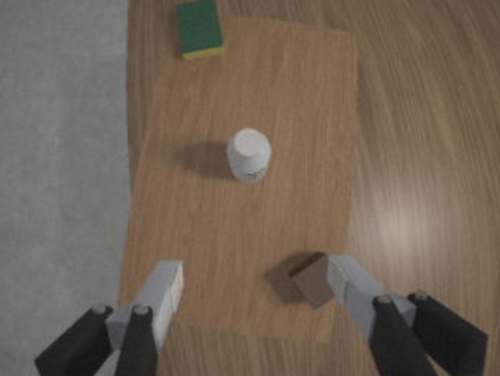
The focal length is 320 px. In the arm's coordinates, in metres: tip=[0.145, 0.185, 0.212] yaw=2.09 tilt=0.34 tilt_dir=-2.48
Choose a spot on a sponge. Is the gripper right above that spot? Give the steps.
Sponge: at (199, 28)
Spot straight below the gripper: (252, 243)
Error right in the picture ≈ -0.069 m
Error up in the picture ≈ 0.323 m
Picture right, in the arm's axes = (cos(yaw), sin(yaw)) = (cos(2.09), sin(2.09)) = (-0.496, 0.868)
Picture up, in the arm's axes = (-sin(yaw), cos(yaw)) = (-0.868, -0.496)
Move = error right × picture right + error up × picture up = -0.069 × (-0.496, 0.868) + 0.323 × (-0.868, -0.496) = (-0.246, -0.220) m
Target = tip + move = (0.145, 0.185) + (-0.246, -0.220) = (-0.101, -0.035) m
Length of the move = √((-0.246)² + (-0.220)²) = 0.330 m
Lined up (within 0.02 m)? 0.330 ≥ 0.02, so no
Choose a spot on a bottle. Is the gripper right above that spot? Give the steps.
Bottle: at (248, 150)
Spot straight below the gripper: (252, 243)
Error right in the picture ≈ -0.002 m
Error up in the picture ≈ 0.100 m
Picture right, in the arm's axes = (cos(yaw), sin(yaw)) = (cos(2.09), sin(2.09)) = (-0.496, 0.868)
Picture up, in the arm's axes = (-sin(yaw), cos(yaw)) = (-0.868, -0.496)
Move = error right × picture right + error up × picture up = -0.002 × (-0.496, 0.868) + 0.100 × (-0.868, -0.496) = (-0.086, -0.051) m
Target = tip + move = (0.145, 0.185) + (-0.086, -0.051) = (0.059, 0.134) m
Length of the move = √((-0.086)² + (-0.051)²) = 0.100 m
Lined up (within 0.02 m)? 0.100 ≥ 0.02, so no
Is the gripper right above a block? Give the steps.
Block: at (313, 280)
Spot straight below the gripper: (252, 243)
Error right in the picture ≈ 0.074 m
Error up in the picture ≈ -0.046 m
Picture right, in the arm's axes = (cos(yaw), sin(yaw)) = (cos(2.09), sin(2.09)) = (-0.496, 0.868)
Picture up, in the arm's axes = (-sin(yaw), cos(yaw)) = (-0.868, -0.496)
Move = error right × picture right + error up × picture up = 0.074 × (-0.496, 0.868) + (-0.046) × (-0.868, -0.496) = (0.003, 0.087) m
Target = tip + move = (0.145, 0.185) + (0.003, 0.087) = (0.148, 0.272) m
Length of the move = √(0.003² + 0.087²) = 0.087 m
Lined up (within 0.02 m)? 0.087 ≥ 0.02, so no
